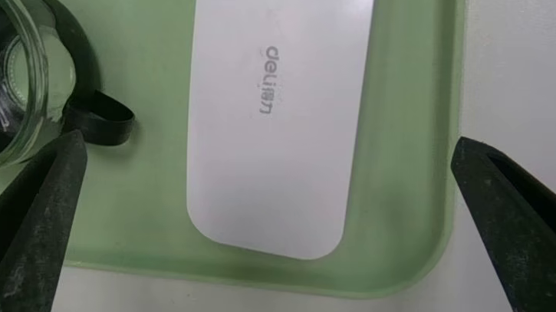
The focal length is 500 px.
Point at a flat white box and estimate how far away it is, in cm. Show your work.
Location: (281, 78)
Edges: (191, 56), (364, 76)
Size in the image = √((364 - 191)² + (76 - 56)²) = 174 px
Actual size ≈ 6.1 cm
Distance = focal length × actual size / size in the image = 500 × 6.1 / 174 = 17.5 cm
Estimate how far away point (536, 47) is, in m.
0.173
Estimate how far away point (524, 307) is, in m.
0.093
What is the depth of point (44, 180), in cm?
9.9
